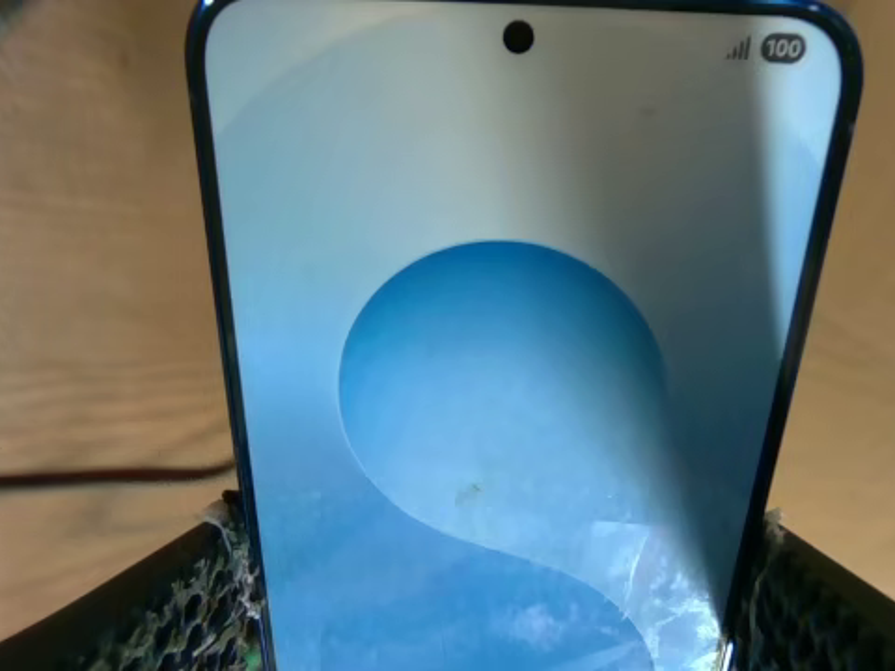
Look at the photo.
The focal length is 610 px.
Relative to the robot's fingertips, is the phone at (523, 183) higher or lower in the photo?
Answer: Higher.
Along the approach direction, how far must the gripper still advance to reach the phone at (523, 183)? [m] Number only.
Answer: 0.005
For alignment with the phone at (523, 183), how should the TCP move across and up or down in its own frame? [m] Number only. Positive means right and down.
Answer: [0.003, -0.056]
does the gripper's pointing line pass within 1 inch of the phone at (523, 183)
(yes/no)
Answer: No.
